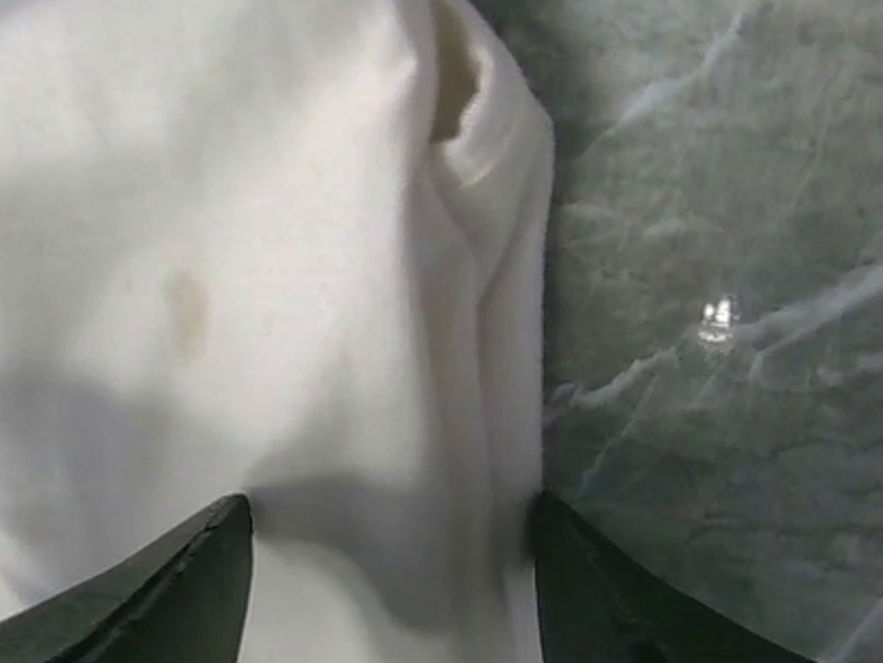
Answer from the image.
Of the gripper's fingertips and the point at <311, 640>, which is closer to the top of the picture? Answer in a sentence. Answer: The gripper's fingertips are closer to the top edge than the point at <311, 640>.
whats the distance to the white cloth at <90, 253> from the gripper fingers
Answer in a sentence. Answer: The gap from the gripper tips to the white cloth at <90, 253> is around 8 centimeters.
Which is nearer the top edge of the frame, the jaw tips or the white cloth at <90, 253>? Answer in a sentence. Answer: The white cloth at <90, 253> is closer to the top edge than the jaw tips.
